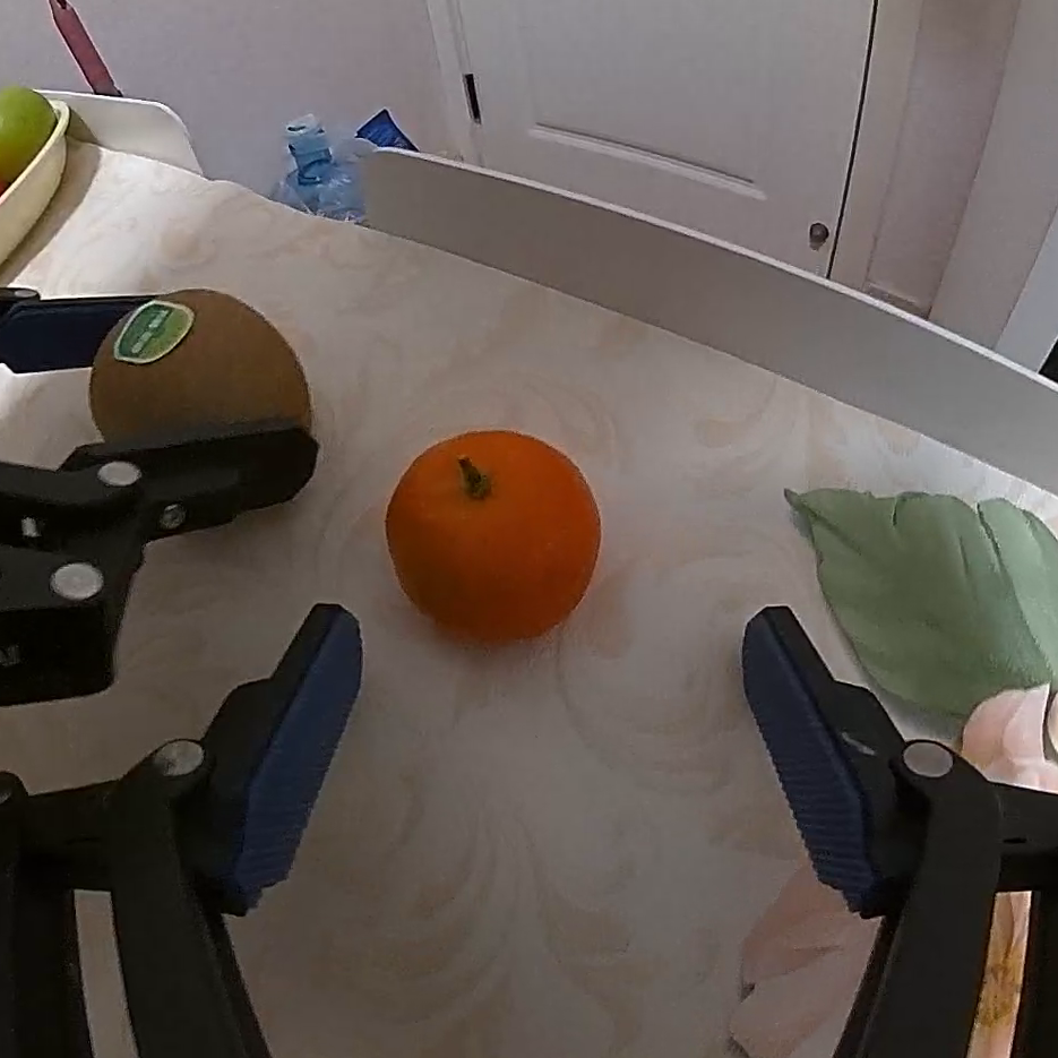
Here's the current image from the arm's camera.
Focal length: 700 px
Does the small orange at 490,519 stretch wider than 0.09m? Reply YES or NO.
NO.
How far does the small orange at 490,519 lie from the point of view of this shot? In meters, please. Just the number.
0.111
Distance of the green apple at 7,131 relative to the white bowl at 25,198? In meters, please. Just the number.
0.046
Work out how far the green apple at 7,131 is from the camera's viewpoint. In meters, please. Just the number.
0.230
